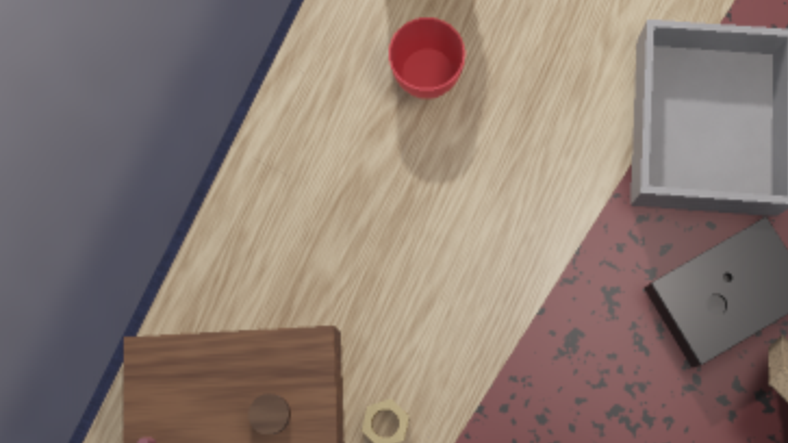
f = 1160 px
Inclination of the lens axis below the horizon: 79°
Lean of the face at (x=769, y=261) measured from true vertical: 90°
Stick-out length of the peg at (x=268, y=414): 0.4 inches
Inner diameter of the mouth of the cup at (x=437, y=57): 1.8 inches
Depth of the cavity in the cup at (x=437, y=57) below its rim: 1.5 inches
